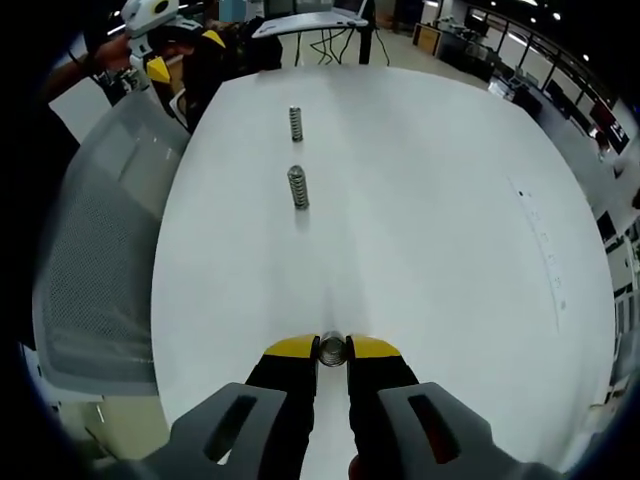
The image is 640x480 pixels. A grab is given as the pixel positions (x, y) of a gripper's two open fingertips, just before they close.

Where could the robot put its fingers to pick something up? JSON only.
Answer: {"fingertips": [[288, 137], [302, 116]]}

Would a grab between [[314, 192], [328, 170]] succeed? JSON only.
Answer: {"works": false, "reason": "finger_hits_object"}

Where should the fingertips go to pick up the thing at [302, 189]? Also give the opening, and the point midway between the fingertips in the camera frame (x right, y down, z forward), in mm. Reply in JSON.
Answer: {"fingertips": [[290, 202], [308, 180]], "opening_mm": 33, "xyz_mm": [-29, -54, 208]}

